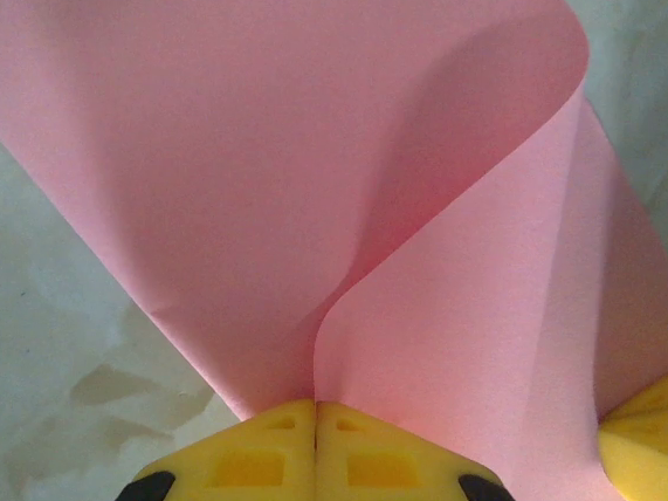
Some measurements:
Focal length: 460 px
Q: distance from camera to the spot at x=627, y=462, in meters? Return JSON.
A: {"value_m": 0.103}
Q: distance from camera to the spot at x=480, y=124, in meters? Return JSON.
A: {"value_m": 0.093}
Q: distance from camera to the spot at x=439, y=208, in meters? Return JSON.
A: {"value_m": 0.094}
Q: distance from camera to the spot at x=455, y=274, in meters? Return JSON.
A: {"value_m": 0.097}
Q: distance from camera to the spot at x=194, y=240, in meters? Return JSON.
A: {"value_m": 0.084}
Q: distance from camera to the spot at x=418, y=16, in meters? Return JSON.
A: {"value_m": 0.087}
